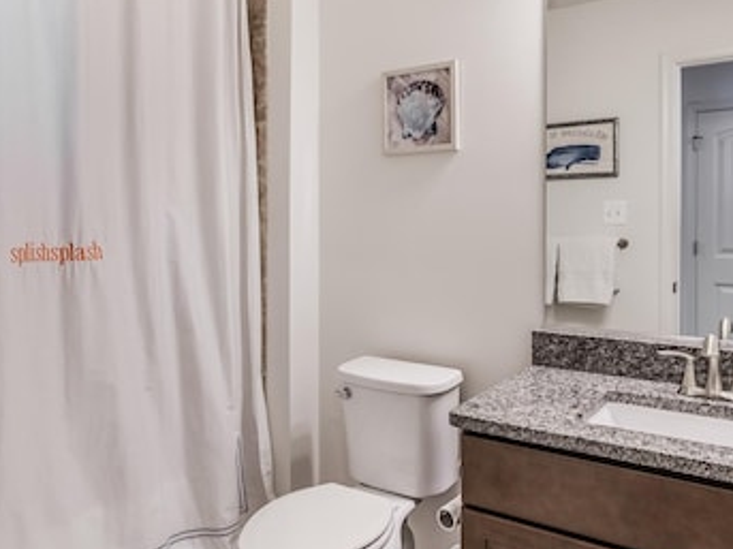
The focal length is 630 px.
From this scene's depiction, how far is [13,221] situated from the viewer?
1600 millimetres

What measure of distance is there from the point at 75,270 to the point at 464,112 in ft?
4.04

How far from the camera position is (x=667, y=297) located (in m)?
1.69

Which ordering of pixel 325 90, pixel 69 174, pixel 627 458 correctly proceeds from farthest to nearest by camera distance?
pixel 325 90 → pixel 69 174 → pixel 627 458

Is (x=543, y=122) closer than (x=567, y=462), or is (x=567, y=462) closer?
(x=567, y=462)

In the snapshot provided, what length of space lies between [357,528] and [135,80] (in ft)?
4.58

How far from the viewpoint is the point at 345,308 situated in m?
2.25

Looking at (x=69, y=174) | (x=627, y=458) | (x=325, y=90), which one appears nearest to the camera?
(x=627, y=458)

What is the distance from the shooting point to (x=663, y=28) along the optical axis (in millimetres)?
1656

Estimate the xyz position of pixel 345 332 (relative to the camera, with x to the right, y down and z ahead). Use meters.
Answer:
(-0.08, 0.20, 2.26)

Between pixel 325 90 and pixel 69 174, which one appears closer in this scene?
pixel 69 174

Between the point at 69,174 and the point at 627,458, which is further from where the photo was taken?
the point at 69,174

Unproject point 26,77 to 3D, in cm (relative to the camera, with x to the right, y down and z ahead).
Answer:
(-88, -51, 160)

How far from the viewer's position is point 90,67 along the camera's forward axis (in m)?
1.75

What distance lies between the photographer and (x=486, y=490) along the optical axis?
1.40m

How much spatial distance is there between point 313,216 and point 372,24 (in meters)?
0.70

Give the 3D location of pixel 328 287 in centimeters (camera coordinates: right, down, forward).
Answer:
(-14, 4, 229)

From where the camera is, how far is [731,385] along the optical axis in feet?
5.11

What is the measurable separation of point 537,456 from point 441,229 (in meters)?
0.87

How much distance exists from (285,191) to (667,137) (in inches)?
47.6

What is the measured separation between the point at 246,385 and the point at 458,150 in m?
1.08

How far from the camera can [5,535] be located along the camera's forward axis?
162cm

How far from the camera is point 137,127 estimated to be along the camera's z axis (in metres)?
1.85
